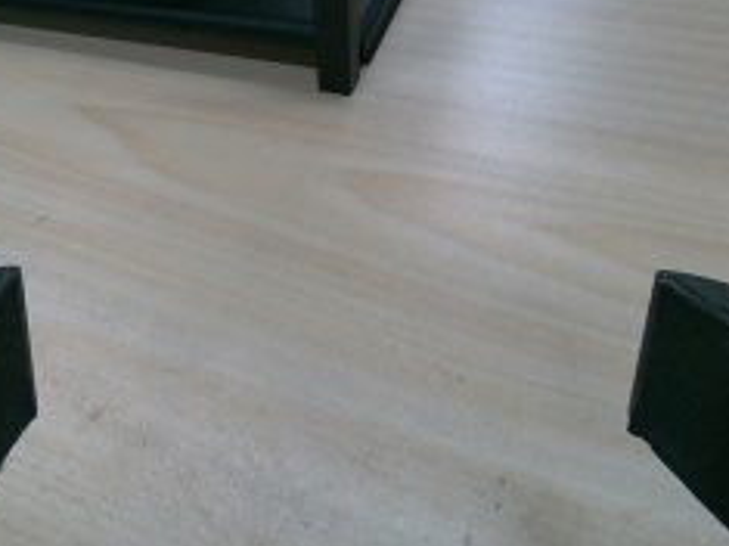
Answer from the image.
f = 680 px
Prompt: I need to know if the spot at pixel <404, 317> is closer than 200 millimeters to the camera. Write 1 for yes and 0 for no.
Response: 1

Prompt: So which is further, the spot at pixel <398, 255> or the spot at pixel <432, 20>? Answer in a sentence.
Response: My answer is the spot at pixel <432, 20>.

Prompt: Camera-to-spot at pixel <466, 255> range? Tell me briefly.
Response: Roughly 159 millimeters.

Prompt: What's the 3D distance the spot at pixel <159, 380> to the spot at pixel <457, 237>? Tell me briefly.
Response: Straight line: 75 millimeters.

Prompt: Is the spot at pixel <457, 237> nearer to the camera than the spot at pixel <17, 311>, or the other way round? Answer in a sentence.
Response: It looks like the spot at pixel <17, 311> is nearer.

